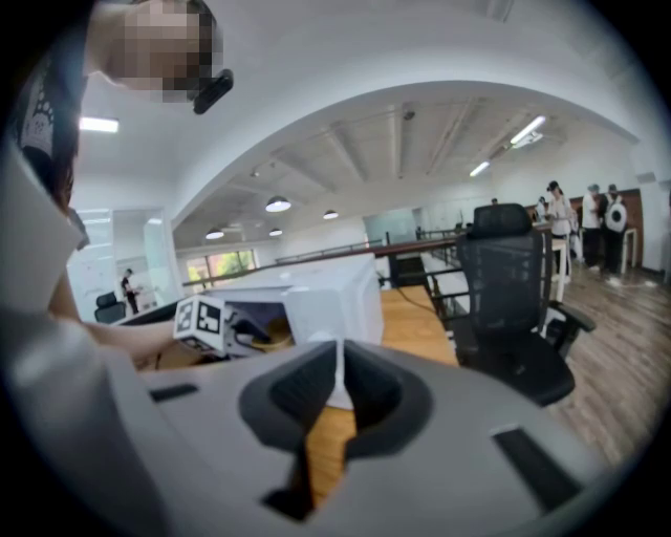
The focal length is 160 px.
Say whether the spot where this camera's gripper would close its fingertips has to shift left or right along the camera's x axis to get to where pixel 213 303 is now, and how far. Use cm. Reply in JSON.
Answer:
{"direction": "left", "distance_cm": 22.2}

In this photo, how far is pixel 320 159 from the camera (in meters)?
4.19

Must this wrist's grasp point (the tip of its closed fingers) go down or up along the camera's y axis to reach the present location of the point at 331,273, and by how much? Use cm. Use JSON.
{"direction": "up", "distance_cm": 3.6}

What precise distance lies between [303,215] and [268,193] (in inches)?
76.94

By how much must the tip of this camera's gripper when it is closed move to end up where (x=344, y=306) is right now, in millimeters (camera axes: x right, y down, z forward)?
(13, 1, 87)

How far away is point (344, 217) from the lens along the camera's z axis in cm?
630.1

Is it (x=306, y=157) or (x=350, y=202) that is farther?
(x=350, y=202)

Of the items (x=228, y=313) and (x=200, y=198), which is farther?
(x=200, y=198)

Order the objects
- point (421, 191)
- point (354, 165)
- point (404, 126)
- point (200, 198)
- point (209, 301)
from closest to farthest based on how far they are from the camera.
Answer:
point (209, 301) → point (200, 198) → point (404, 126) → point (354, 165) → point (421, 191)

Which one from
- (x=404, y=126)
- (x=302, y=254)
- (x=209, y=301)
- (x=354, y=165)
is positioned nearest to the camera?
(x=209, y=301)

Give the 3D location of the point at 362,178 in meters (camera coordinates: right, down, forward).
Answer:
(0.878, -3.315, 5.706)

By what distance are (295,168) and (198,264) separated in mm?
4749

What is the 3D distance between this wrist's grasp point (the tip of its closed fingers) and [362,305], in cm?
15.4

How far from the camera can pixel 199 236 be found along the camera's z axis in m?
4.34

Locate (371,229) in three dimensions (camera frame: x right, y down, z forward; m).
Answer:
(1.301, -1.406, 6.277)

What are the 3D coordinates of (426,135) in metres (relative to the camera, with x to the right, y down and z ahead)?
(2.363, -3.499, 3.294)

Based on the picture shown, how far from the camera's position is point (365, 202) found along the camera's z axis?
6099 mm

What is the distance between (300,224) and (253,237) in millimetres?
2069

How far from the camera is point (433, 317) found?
19.17 inches

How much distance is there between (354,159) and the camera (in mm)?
4500

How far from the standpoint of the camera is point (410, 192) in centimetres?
562.6

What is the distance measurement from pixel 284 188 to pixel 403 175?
4.59m

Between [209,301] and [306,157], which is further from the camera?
[306,157]

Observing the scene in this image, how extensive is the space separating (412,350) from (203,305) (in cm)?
47.4

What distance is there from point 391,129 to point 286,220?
5348 millimetres

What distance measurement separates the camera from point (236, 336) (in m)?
0.28

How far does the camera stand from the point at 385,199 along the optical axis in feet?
19.40
